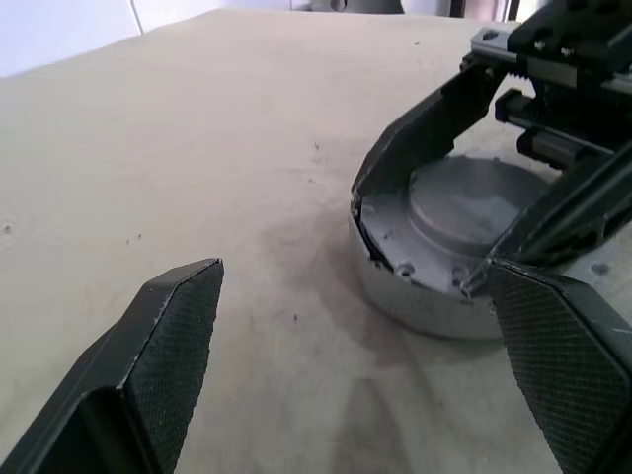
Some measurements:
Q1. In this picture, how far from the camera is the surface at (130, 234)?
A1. Somewhere near 8.3in.

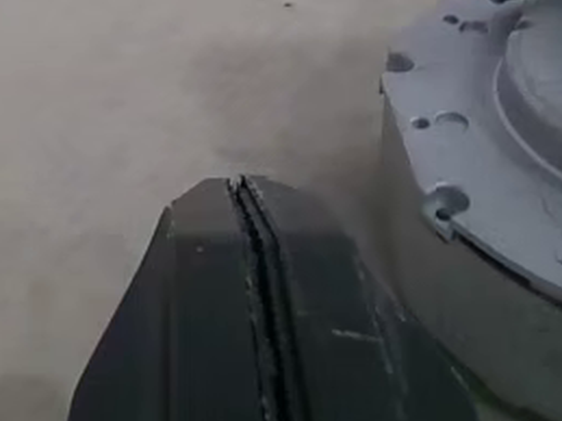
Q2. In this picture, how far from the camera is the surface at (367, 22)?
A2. Somewhere near 7.8in.

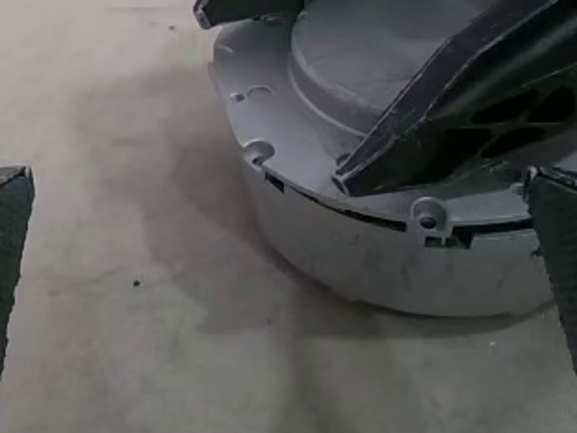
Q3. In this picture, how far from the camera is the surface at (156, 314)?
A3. Somewhere near 6.3in.

